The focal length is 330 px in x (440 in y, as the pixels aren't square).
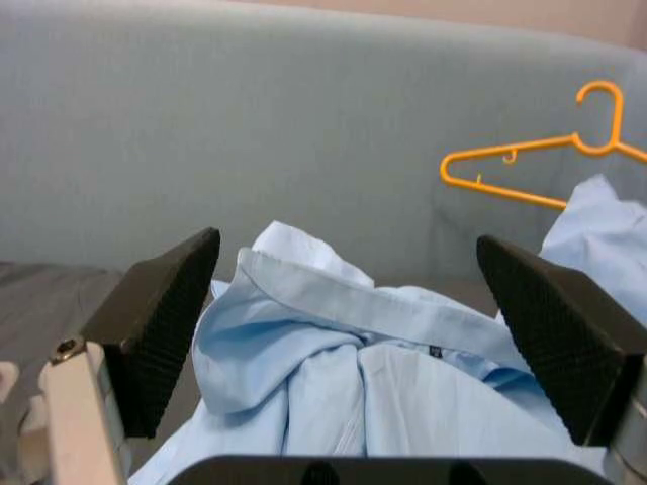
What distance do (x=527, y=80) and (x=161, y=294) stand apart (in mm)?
712

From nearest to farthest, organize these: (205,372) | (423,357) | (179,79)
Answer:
(205,372)
(423,357)
(179,79)

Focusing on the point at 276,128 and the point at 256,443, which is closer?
the point at 256,443

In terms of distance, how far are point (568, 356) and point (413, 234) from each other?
1.944 ft

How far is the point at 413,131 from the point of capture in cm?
60.9

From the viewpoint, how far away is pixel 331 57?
1.844 feet

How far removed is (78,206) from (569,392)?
713mm

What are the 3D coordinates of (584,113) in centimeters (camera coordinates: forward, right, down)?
(63.2, 51.4, -19.0)

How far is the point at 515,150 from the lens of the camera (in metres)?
0.630

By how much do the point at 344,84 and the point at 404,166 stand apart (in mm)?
162

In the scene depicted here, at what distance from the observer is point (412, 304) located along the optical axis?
1.128 feet

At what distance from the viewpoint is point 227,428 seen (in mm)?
264

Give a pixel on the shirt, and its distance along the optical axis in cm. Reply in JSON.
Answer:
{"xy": [354, 373], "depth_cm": 27.6}

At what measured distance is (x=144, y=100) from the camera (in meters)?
0.551

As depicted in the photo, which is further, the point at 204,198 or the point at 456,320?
the point at 204,198

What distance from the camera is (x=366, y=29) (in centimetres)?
56.1

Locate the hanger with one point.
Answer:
[526, 161]

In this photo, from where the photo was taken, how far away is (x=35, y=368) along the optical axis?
1.209ft

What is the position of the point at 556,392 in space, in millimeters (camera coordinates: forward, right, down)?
(88, 64, 30)
